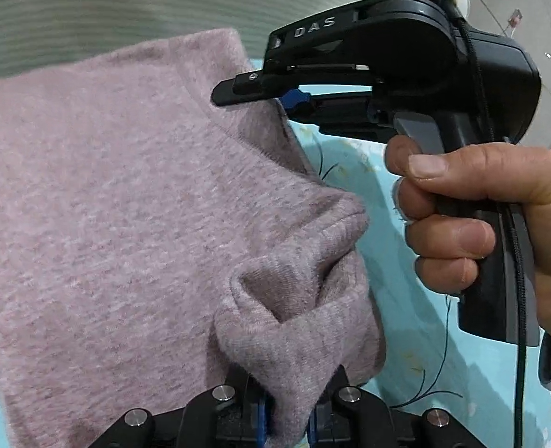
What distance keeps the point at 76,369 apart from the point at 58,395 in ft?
0.054

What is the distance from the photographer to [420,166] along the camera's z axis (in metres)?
0.092

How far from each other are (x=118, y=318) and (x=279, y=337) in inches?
3.08

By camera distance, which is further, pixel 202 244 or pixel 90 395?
pixel 202 244

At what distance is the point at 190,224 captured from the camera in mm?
138

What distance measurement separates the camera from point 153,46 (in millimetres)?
197

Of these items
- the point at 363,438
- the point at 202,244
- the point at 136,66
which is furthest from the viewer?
the point at 136,66

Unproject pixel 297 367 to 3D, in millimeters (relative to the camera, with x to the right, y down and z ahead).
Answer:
(6, 37, 69)

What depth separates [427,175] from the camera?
3.59 inches

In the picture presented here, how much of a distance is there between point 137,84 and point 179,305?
0.170 meters

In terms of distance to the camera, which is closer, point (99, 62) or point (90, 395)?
point (90, 395)

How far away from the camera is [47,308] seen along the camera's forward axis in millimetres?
97

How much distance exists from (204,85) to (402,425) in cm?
22.4

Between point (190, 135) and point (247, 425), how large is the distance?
0.510 feet

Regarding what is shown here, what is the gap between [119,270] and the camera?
12.0 cm

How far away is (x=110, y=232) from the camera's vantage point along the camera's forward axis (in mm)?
128

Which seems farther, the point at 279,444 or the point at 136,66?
the point at 136,66

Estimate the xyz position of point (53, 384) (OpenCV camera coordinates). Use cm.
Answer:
(-9.7, 6.3, 8.2)

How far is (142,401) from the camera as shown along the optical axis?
0.092m

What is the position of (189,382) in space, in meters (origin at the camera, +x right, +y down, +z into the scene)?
(-0.036, 0.064, 0.102)

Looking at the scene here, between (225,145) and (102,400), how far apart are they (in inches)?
5.79

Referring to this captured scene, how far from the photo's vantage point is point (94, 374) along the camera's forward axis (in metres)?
0.091

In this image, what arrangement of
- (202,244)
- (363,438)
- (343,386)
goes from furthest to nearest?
(202,244), (343,386), (363,438)
